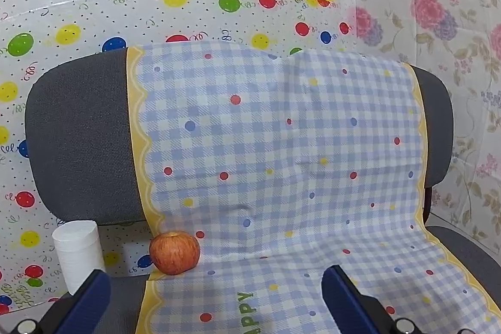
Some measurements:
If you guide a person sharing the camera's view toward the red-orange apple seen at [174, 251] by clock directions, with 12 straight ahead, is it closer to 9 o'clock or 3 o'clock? 9 o'clock
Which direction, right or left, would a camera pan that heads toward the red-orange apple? left
